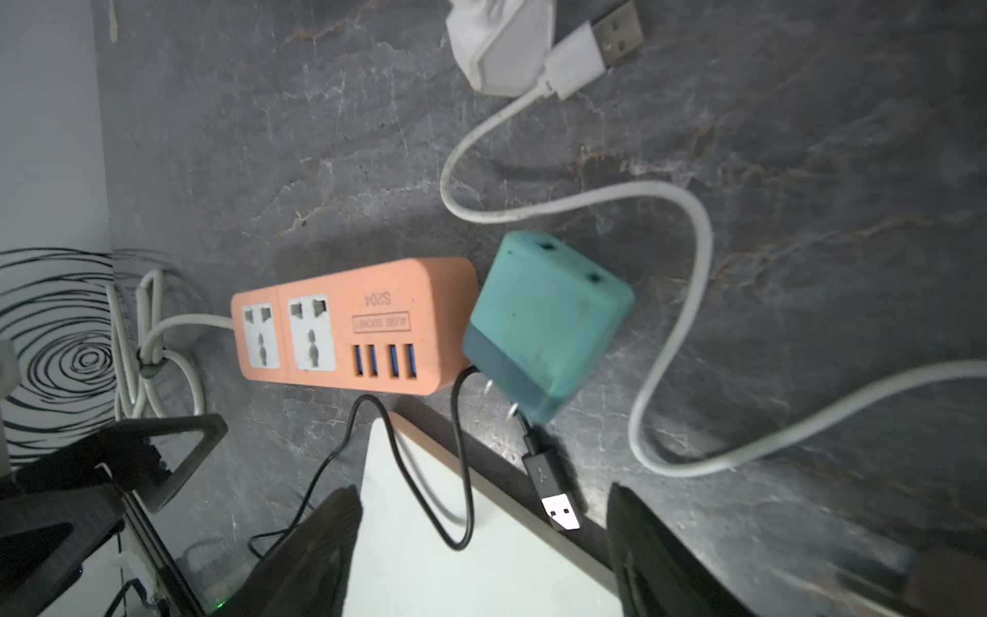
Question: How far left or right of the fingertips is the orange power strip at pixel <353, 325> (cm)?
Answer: 5.7 centimetres to the left.

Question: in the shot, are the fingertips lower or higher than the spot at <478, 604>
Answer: In the shot, the fingertips appear higher than the spot at <478, 604>.

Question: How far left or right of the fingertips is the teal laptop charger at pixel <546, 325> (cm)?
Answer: 1.7 centimetres to the right.

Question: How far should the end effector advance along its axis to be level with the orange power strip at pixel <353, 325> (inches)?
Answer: The orange power strip at pixel <353, 325>: 2.6 inches.

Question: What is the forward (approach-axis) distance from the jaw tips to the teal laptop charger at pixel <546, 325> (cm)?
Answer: 2.5 centimetres in the pointing direction.

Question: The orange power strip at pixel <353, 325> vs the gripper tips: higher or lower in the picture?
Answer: The orange power strip at pixel <353, 325> is higher in the picture.

